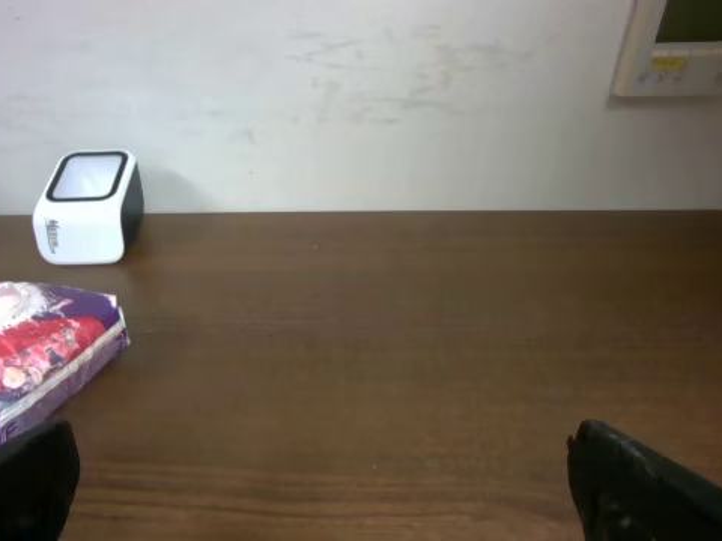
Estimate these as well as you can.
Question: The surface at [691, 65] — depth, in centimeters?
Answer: Approximately 57.1 cm.

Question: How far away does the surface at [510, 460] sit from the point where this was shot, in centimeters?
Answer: Approximately 30.4 cm.

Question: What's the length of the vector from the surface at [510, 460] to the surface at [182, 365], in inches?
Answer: Approximately 9.4 in.

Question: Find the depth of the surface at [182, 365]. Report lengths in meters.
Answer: Approximately 0.364 m.

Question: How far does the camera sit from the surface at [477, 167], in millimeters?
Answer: Approximately 618 mm.

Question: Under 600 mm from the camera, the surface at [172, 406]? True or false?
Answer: True.

